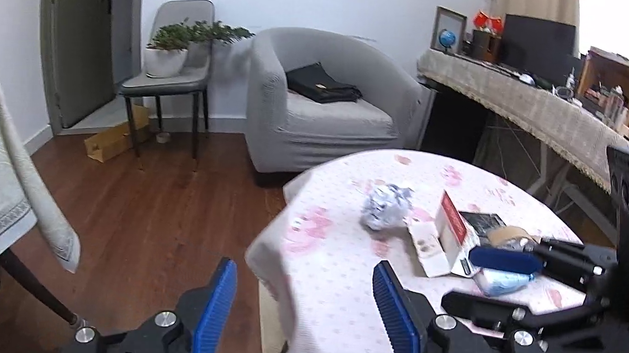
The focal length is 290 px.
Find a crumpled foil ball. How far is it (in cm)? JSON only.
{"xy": [384, 206], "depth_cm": 26.3}
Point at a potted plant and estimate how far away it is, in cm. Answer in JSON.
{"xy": [170, 51], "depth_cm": 109.2}
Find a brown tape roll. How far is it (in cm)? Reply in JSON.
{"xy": [507, 234], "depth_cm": 23.7}
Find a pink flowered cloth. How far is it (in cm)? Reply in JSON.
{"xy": [351, 255], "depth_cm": 25.9}
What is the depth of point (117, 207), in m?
1.020
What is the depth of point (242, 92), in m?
1.604
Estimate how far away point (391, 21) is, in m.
1.433
